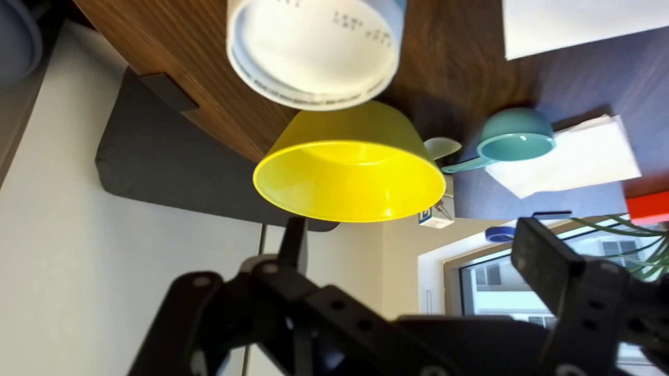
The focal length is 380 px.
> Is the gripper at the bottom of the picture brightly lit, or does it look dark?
The gripper looks very dark, with little detail showing on it.
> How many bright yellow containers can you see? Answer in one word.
One
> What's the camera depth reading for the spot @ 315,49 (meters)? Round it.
Roughly 0.14 m.
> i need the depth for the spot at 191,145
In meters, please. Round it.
Roughly 1.39 m.
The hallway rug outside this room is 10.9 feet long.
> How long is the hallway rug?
The hallway rug is 10.9 feet long.
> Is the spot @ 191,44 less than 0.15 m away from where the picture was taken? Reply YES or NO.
NO.
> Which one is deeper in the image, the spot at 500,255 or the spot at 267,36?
The spot at 500,255.
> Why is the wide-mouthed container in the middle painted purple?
It's yellow, not purple.
